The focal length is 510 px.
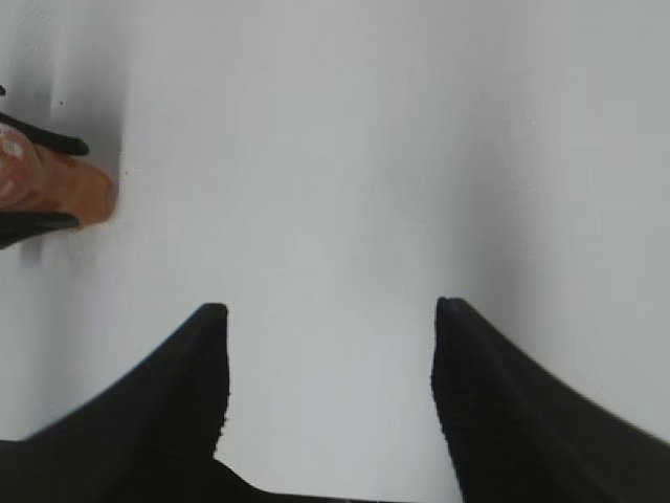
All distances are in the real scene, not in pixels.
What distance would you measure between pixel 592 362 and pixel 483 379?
358mm

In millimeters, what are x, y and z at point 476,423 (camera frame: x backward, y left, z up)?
(-92, -25, -34)

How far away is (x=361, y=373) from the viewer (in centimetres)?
41.8

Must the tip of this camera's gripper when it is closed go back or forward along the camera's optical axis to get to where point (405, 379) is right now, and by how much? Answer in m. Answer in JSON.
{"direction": "forward", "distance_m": 0.292}

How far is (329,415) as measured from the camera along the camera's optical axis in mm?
418

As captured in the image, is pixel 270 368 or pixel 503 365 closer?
pixel 503 365

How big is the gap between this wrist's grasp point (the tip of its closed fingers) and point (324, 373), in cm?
31.4

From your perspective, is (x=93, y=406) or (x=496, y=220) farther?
(x=496, y=220)

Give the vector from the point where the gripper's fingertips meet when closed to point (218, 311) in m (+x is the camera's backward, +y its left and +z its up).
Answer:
(0.010, 0.025, 0.009)

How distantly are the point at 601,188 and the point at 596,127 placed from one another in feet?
0.163

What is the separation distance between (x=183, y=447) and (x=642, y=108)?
0.443 meters

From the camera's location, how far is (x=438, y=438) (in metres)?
0.406

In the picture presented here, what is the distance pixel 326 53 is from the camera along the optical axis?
0.454 m

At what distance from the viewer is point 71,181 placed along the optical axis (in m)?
0.407

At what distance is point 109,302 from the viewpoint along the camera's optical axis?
45.4 centimetres

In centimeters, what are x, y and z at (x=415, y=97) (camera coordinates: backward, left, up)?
(-43.8, -6.5, 11.7)

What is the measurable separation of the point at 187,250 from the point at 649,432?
15.43 inches

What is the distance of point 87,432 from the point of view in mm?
70

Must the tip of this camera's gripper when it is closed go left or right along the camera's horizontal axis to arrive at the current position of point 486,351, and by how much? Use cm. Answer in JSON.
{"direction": "right", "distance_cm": 2.8}

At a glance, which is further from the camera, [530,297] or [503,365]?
[530,297]

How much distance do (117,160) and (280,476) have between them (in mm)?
307

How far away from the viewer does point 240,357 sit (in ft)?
1.421

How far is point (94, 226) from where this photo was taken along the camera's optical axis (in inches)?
18.22

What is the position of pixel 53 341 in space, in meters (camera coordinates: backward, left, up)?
(-0.456, 0.251, -0.093)

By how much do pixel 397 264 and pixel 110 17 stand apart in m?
0.354
